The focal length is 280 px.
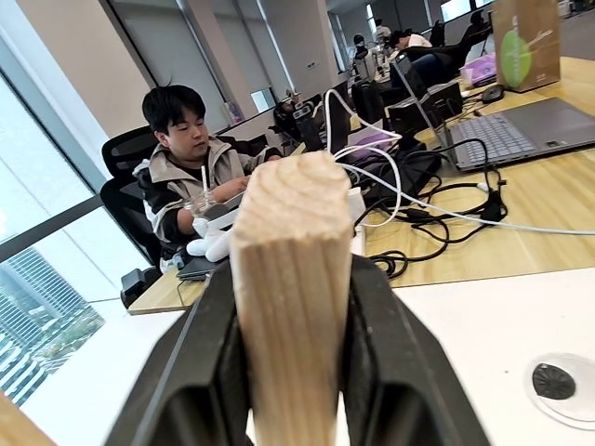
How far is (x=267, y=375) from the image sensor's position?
70mm

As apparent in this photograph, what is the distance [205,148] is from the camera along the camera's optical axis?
1078 mm

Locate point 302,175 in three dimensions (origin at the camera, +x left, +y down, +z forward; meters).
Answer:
(-0.002, -0.018, 0.079)

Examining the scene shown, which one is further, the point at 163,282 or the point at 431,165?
the point at 163,282

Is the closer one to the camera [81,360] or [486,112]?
[81,360]

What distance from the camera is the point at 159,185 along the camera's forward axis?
39.69 inches

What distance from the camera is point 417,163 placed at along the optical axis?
23.49 inches

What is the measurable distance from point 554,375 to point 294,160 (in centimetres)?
25.6

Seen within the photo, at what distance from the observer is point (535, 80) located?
2.671 ft

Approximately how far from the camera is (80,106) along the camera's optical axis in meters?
1.353

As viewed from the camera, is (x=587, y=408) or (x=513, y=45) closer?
(x=587, y=408)

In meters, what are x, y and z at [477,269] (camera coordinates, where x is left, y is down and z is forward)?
(-0.208, 0.034, 0.325)

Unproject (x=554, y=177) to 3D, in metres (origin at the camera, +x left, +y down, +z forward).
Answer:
(-0.374, -0.091, 0.408)

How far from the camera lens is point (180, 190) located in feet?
3.301

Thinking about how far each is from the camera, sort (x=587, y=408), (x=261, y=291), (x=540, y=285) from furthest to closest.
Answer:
(x=540, y=285), (x=587, y=408), (x=261, y=291)

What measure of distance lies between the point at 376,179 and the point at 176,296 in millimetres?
472

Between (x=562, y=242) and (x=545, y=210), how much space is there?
7.0cm

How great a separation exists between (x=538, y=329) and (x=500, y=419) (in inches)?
3.46

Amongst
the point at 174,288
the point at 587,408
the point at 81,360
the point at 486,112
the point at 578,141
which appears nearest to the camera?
the point at 587,408

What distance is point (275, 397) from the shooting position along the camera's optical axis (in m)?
0.073

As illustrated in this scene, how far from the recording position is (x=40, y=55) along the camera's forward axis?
4.115ft

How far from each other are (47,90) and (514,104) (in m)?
1.925

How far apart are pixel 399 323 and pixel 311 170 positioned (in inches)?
1.83
